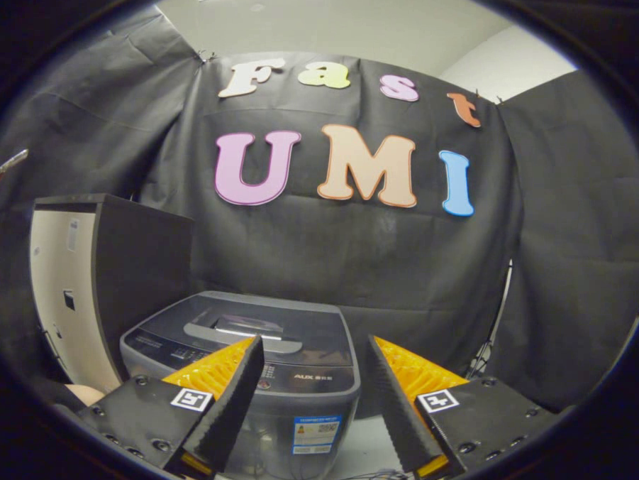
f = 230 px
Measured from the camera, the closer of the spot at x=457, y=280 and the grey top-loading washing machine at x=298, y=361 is the grey top-loading washing machine at x=298, y=361.
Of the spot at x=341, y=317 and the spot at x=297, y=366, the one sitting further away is the spot at x=341, y=317.
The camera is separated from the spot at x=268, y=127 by 28 in.
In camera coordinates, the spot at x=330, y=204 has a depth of 28 in.
